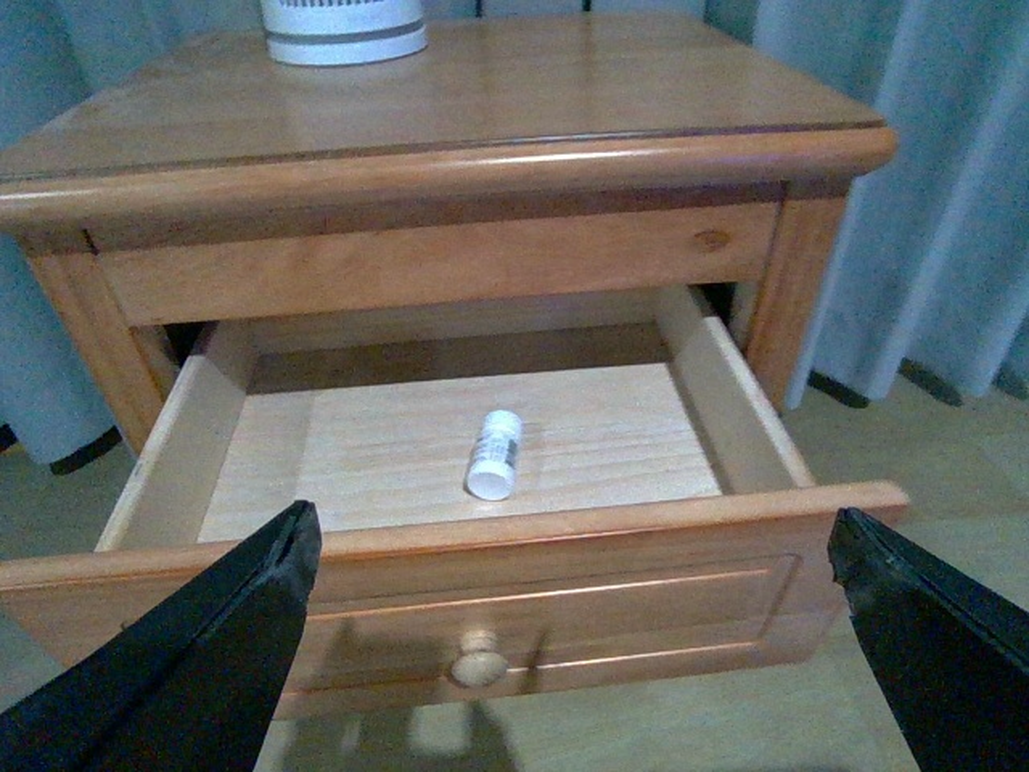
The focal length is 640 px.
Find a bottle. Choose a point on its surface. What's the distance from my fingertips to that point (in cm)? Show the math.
Where the fingertips would meet: at (570, 530), depth ≈ 10.2 cm
Bottle: at (496, 452), depth ≈ 40.2 cm
Ahead = object depth - fingertip depth = 40.2 - 10.2 = 30.0 cm
Right of the fingertips ≈ -2.0 cm
Down from the fingertips ≈ 1.4 cm
Total distance = sqrt(ahead^2 + right^2 + down^2) = sqrt(30.0^2 + (-2.0)^2 + 1.4^2) = 30.1 cm
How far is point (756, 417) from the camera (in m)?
0.358
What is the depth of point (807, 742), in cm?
57.1
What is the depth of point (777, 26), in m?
0.630
